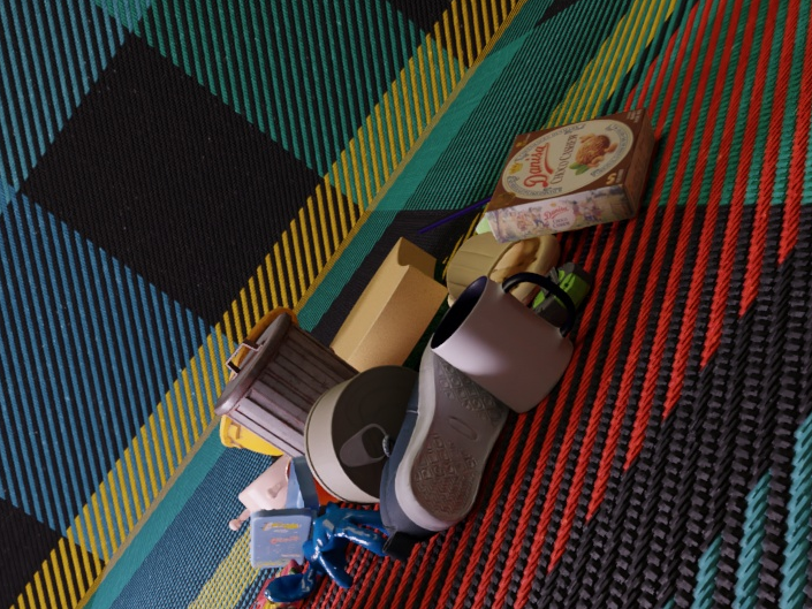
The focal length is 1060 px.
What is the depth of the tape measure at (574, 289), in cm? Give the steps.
Edge pixels: (580, 265), (548, 321)
True size across the line of sight ≈ 5.9 cm
Apparent size = √((580 - 548)² + (321 - 265)²) = 64 px
Distance from the camera = focal length · true size / apparent size = 1060 · 5.9 / 64 = 97.7 cm
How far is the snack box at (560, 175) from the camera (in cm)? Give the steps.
Edge pixels: (493, 194), (650, 160)
True size across the line of sight ≈ 16.1 cm
Apparent size = √((650 - 493)² + (194 - 160)²) = 161 px
Distance from the camera = focal length · true size / apparent size = 1060 · 16.1 / 161 = 106.0 cm
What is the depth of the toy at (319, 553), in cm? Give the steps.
Edge pixels: (352, 508), (286, 603)
True size across the line of sight ≈ 11.4 cm
Apparent size = √((352 - 286)² + (603 - 508)²) = 116 px
Distance from the camera = focal length · true size / apparent size = 1060 · 11.4 / 116 = 104.2 cm
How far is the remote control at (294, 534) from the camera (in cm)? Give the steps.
Edge pixels: (256, 536), (322, 536)
True size across the line of sight ≈ 8.2 cm
Apparent size = 322 - 256 = 66 px
Distance from the camera = focal length · true size / apparent size = 1060 · 8.2 / 66 = 131.7 cm
